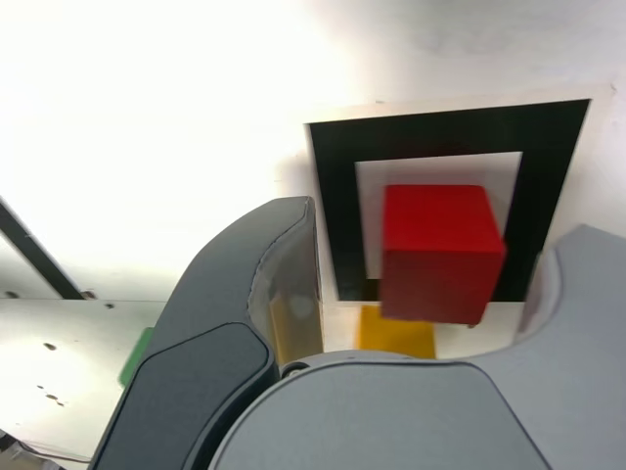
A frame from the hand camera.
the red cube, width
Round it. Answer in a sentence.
The real width of the red cube is roughly 4 cm.
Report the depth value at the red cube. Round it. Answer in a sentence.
Relative to the camera, the red cube sits at a depth of 13 cm.
